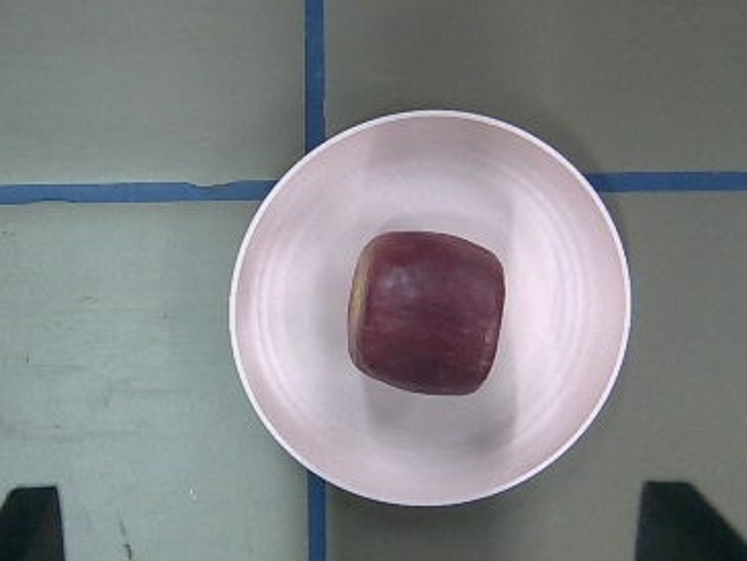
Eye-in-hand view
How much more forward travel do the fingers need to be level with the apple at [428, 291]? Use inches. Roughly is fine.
10 inches.

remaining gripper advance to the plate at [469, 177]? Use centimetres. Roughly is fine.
33 centimetres.

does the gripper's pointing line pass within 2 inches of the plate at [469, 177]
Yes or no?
No.

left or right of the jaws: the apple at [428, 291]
Right.

